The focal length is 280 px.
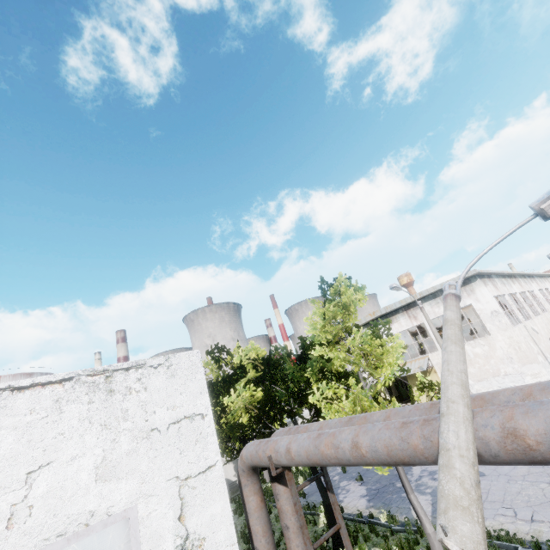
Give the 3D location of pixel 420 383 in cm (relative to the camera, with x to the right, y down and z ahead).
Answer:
(493, 368, 931)

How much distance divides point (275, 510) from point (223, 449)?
8.40 m

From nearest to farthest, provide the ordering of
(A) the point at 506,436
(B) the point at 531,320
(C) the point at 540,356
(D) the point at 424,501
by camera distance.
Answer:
(A) the point at 506,436, (D) the point at 424,501, (C) the point at 540,356, (B) the point at 531,320

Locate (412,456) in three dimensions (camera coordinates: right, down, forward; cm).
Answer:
(185, 246, 372)

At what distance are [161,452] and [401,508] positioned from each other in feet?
41.4

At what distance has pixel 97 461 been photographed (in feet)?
17.7

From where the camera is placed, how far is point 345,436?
183 inches

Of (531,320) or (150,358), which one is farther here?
(531,320)

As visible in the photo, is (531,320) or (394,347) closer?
(394,347)

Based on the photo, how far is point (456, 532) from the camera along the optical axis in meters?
2.33

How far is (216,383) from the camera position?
1398 centimetres

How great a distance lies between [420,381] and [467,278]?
16693 mm

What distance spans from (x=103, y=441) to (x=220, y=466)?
2648 millimetres

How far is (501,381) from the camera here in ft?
66.3

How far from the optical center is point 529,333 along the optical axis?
72.3ft

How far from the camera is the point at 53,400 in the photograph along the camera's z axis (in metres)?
5.48

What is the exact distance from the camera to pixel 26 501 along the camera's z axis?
4680mm

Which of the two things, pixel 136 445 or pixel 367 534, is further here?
pixel 367 534

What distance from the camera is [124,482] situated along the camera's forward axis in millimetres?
5469

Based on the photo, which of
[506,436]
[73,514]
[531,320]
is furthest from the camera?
[531,320]

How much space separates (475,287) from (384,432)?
881 inches

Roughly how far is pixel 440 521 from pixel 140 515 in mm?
5605

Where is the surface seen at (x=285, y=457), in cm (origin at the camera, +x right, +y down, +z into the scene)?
(22, 381, 574)
